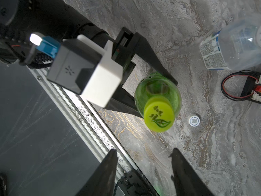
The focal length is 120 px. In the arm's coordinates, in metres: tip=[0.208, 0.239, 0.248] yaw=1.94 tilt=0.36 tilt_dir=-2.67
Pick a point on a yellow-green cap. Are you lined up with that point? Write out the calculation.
Yellow-green cap: pixel (159, 117)
Where the gripper would land: (148, 98)
Error right in the picture ≈ 0.012 m
Error up in the picture ≈ 0.023 m (measured in the arm's xy plane; from this camera angle, the point appears below the landing spot)
Picture right, in the arm's axes = (cos(yaw), sin(yaw)) = (cos(1.94), sin(1.94)) = (-0.361, 0.933)
Picture up, in the arm's axes = (-sin(yaw), cos(yaw)) = (-0.933, -0.361)
Move = error right * picture right + error up * picture up = 0.012 * (-0.361, 0.933) + 0.023 * (-0.933, -0.361) = (-0.026, 0.003) m
New position = tip + move = (0.208, 0.239) + (-0.026, 0.003) = (0.182, 0.242) m
Length of the move = sqrt((-0.026)^2 + 0.003^2) = 0.026 m
Lined up (within 0.02 m)? 0.026 >= 0.02, so no
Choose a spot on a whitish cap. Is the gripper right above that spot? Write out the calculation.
Whitish cap: pixel (193, 121)
Where the gripper would land: (148, 98)
Error right in the picture ≈ 0.125 m
Error up in the picture ≈ -0.055 m
Picture right, in the arm's axes = (cos(yaw), sin(yaw)) = (cos(1.94), sin(1.94)) = (-0.361, 0.933)
Picture up, in the arm's axes = (-sin(yaw), cos(yaw)) = (-0.933, -0.361)
Move = error right * picture right + error up * picture up = 0.125 * (-0.361, 0.933) + (-0.055) * (-0.933, -0.361) = (0.006, 0.136) m
New position = tip + move = (0.208, 0.239) + (0.006, 0.136) = (0.214, 0.375) m
Length of the move = sqrt(0.006^2 + 0.136^2) = 0.136 m
Lined up (within 0.02 m)? 0.136 >= 0.02, so no
